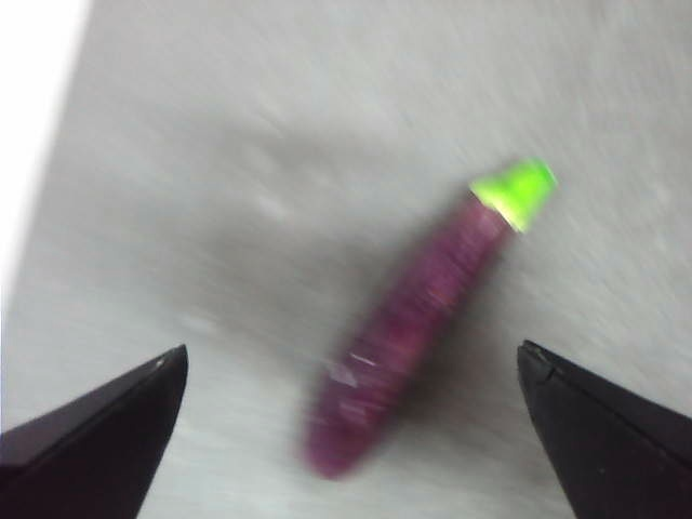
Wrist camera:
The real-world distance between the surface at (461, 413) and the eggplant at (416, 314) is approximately 61 millimetres.
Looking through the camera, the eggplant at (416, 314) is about 226 millimetres away.
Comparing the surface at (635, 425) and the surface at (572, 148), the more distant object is the surface at (572, 148).
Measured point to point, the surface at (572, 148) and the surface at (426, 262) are 86 millimetres apart.
